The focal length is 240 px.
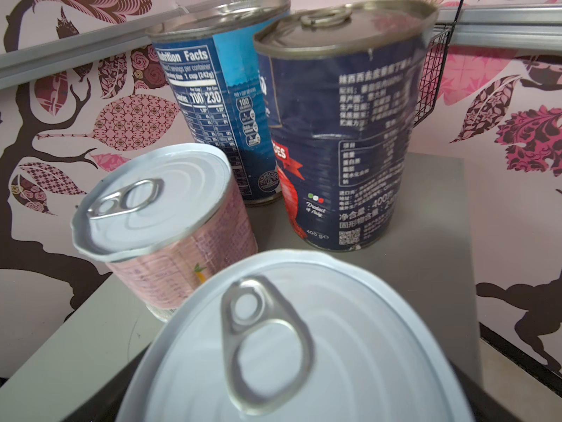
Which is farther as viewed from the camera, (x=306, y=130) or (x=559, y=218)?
(x=559, y=218)

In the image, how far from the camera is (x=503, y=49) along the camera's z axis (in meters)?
0.24

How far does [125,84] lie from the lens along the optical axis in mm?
400

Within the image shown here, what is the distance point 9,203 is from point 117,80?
24.9 centimetres

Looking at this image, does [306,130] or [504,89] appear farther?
[504,89]

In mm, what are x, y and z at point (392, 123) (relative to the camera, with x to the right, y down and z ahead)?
(46, -34, 94)

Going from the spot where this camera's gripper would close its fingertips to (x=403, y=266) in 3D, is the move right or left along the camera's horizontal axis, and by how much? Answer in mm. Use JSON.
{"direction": "right", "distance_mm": 69}

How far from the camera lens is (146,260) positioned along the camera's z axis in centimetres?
9.4

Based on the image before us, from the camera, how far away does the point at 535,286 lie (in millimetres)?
345

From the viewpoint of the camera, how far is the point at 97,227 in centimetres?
10.7

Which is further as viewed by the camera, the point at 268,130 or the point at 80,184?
the point at 80,184

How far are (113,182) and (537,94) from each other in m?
0.40

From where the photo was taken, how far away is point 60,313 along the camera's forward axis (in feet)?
1.70

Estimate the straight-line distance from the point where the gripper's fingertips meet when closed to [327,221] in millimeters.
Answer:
58

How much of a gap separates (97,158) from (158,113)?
0.432 ft

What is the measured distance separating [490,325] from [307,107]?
54.3 cm

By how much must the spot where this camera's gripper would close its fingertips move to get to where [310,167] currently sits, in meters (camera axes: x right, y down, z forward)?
(0.013, -0.066, 0.015)

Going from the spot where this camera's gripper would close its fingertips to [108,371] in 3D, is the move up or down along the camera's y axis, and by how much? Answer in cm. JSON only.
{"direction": "down", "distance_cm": 2.9}

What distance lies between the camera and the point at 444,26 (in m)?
0.24

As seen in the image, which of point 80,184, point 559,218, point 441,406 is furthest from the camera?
point 80,184

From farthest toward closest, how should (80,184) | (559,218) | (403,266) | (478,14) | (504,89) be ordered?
1. (80,184)
2. (559,218)
3. (504,89)
4. (478,14)
5. (403,266)

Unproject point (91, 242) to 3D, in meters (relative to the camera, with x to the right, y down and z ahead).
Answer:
(-0.079, 0.012, 0.101)

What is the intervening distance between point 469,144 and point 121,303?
16.54 inches

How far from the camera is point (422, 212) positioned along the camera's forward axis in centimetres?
15.8

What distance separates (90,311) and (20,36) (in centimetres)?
38.6

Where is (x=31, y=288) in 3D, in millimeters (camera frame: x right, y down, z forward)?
(-469, 136, 463)

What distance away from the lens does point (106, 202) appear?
118 millimetres
